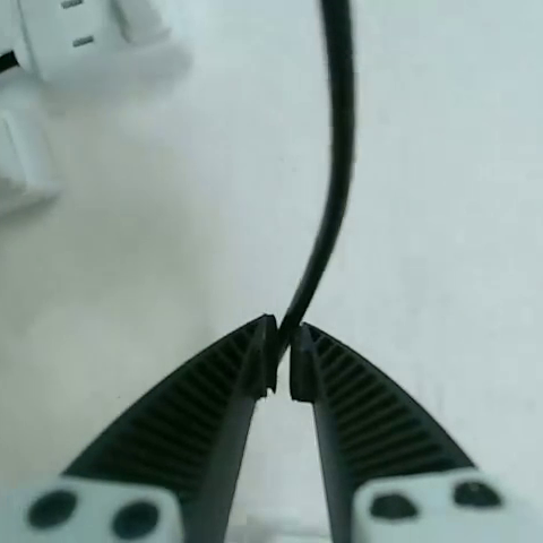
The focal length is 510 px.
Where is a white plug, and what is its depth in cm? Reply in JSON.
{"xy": [80, 44], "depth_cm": 16.2}
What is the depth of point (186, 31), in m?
0.178
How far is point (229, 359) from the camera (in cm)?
11.6
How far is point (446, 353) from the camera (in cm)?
19.0
